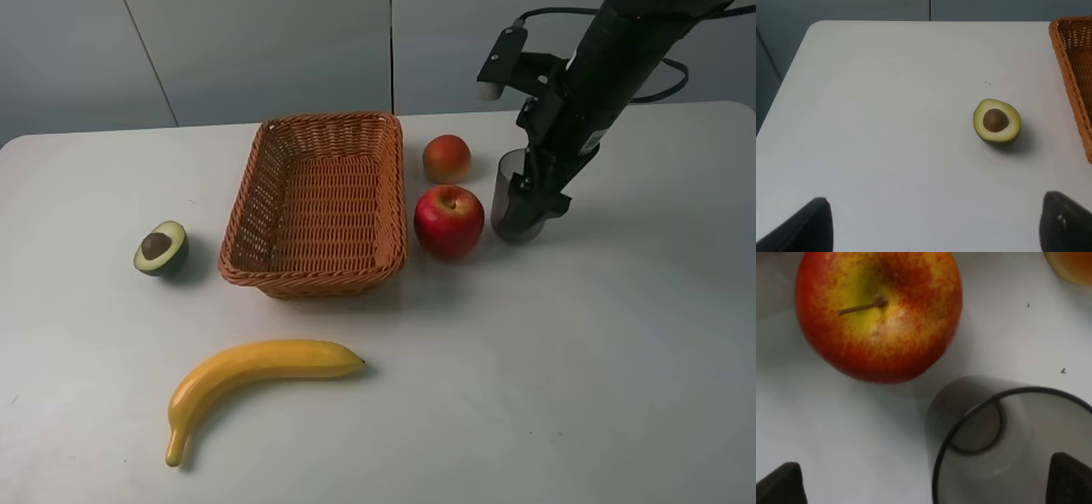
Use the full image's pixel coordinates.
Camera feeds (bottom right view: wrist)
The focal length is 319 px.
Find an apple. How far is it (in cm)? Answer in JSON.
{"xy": [879, 312], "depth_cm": 14.1}
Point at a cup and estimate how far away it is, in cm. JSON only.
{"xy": [986, 430], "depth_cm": 23.4}
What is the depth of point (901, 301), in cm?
14.1
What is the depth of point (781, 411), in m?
0.212
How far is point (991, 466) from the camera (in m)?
0.226
